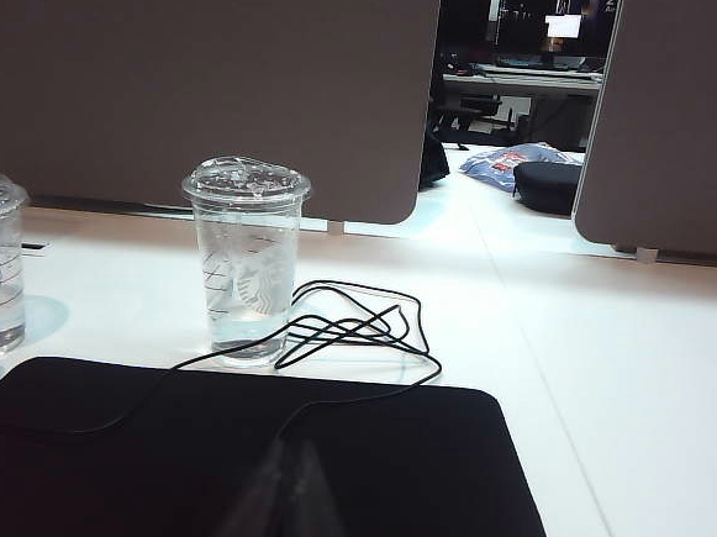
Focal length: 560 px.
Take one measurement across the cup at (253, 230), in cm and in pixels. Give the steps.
True size ≈ 14.2 cm
Opposite edges: (241, 157), (271, 334)
Size in the image = √((271 - 241)² + (334 - 157)²) = 180 px
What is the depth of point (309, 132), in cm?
67.9
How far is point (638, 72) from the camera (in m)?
0.628
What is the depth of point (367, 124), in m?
0.669
